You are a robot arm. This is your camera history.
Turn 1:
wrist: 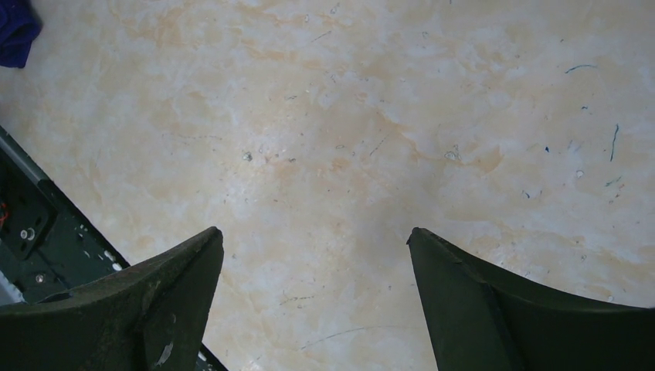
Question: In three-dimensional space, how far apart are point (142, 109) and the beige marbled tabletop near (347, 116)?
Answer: About 213 mm.

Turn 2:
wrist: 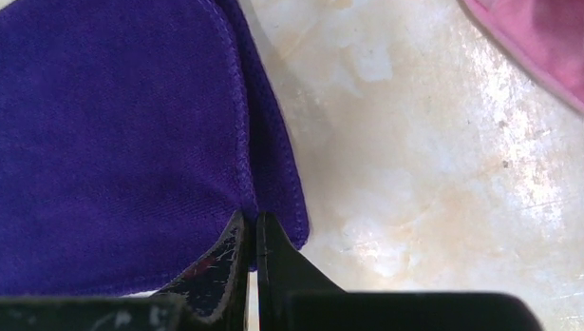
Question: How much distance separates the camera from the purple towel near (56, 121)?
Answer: Roughly 187 mm.

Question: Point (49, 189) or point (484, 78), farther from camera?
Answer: Point (49, 189) sits farther back.

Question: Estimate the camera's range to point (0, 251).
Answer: Estimated at 217 mm.

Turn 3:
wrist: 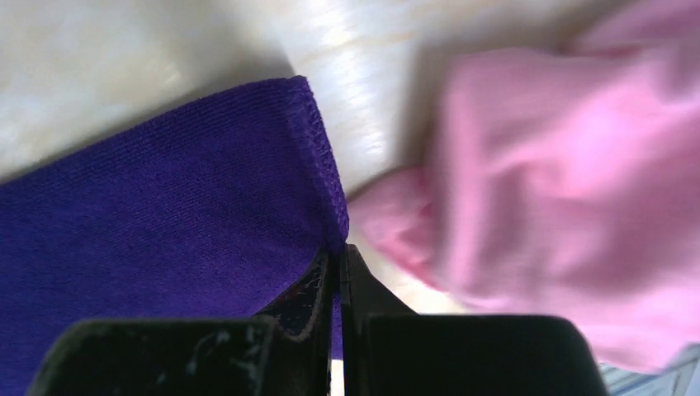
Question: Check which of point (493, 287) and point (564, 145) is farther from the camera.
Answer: Point (493, 287) is more distant.

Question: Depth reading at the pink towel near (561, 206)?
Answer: Estimated at 127 mm.

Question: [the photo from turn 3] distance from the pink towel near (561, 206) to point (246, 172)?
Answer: They're about 117 mm apart.

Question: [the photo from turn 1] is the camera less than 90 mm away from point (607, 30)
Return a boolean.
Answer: false

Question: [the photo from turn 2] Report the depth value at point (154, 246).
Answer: That's 192 mm.

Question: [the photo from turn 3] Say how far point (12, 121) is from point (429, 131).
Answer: That's roughly 149 mm.

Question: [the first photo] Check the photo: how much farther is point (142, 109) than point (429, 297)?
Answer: Around 211 mm deeper.

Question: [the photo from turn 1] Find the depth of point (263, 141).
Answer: Roughly 294 mm from the viewpoint.

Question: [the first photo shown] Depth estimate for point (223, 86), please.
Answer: Point (223, 86) sits about 307 mm away.

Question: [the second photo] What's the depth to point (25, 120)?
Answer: It's roughly 190 mm from the lens.

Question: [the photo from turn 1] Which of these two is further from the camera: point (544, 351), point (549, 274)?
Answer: That's point (549, 274).

